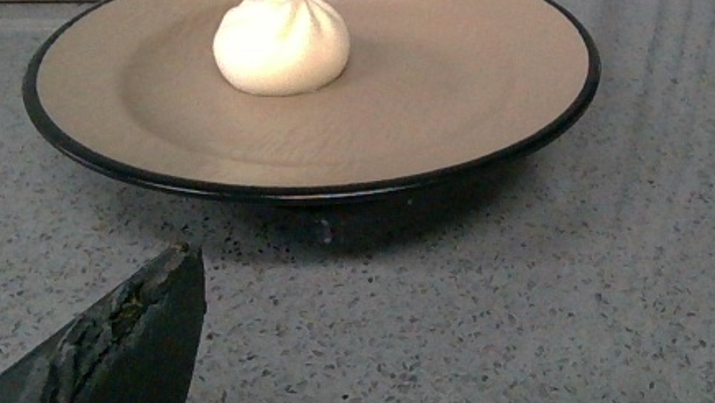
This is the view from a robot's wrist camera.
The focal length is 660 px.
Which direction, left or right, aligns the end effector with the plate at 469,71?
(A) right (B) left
A
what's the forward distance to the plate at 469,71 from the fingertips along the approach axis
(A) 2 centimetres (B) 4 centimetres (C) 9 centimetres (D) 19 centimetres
D
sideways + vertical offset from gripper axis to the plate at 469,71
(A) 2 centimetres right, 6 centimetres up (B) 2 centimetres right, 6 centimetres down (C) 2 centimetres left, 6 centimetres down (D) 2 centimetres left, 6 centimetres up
B
